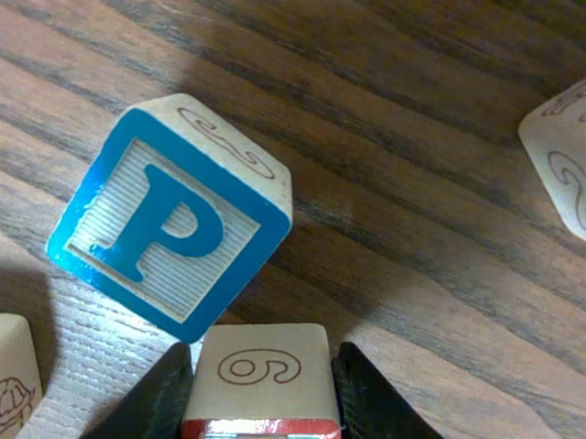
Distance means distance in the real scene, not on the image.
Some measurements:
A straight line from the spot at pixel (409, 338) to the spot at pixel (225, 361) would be 4.7 cm long.
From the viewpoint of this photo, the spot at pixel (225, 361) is 8.8 cm away.
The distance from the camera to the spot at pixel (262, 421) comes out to 7.4 cm.
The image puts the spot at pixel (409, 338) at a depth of 10.6 cm.
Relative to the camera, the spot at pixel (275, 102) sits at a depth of 8.6 cm.
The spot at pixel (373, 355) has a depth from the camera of 10.7 cm.
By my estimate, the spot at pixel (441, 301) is 10.2 cm from the camera.
